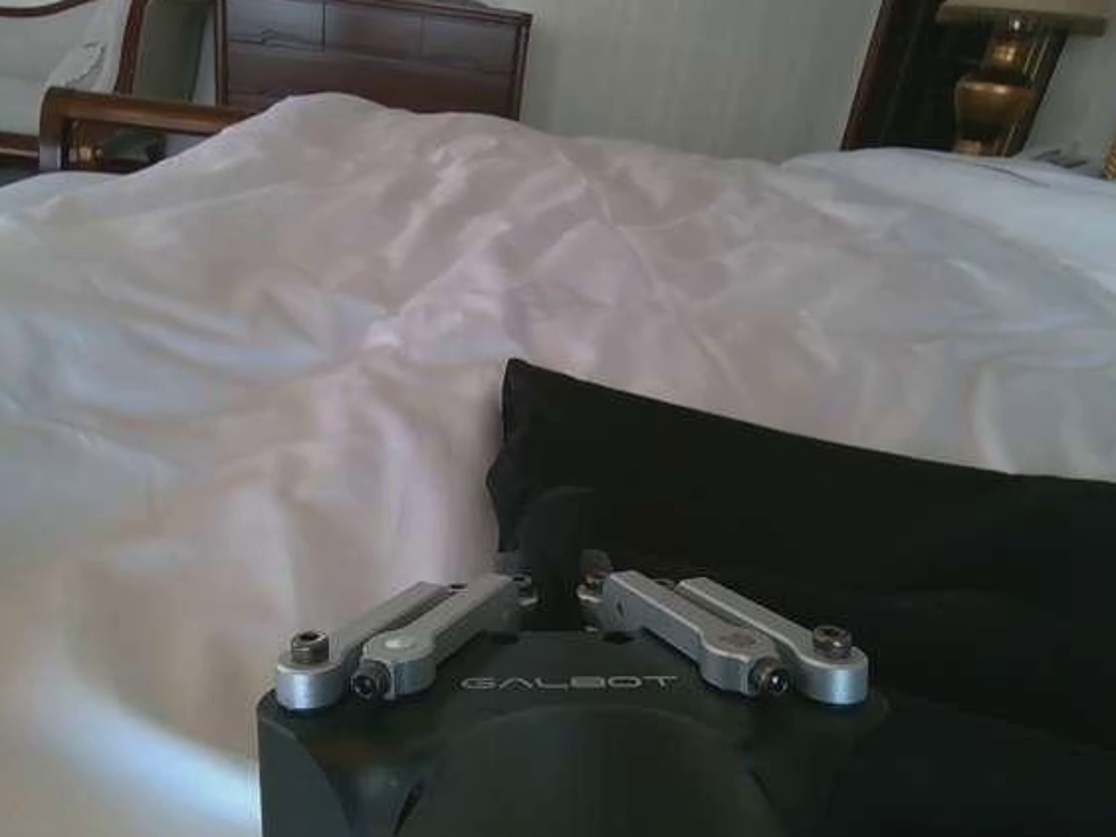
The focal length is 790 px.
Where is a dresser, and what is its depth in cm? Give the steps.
Position in the image: (391, 48)
Edges: (216, 39), (523, 71)
Size in the image = √((523 − 216)² + (71 − 39)²) = 309 px
Physical size ≈ 113.7 cm
Distance = focal length × physical size ÷ size in the image = 790 × 113.7 ÷ 309 = 290.7 cm
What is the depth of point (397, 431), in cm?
34.5
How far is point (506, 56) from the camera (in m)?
2.945
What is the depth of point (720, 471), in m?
0.347
